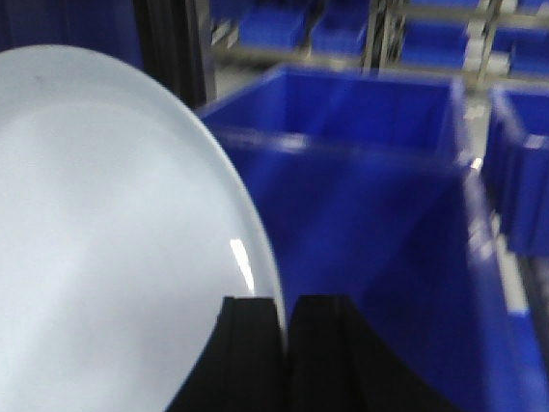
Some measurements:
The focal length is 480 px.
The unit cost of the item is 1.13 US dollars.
distance the spot at (155, 199) and the white plate at (100, 254)
About 0.031 metres
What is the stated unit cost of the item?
The stated unit cost is 1.13 US dollars.
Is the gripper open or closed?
Closed on an object
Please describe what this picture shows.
A smooth, rounded white object is held between dark gripper fingers in the foreground, with blurred blue bins and shelving behind it.
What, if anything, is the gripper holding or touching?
A smooth, rounded white object
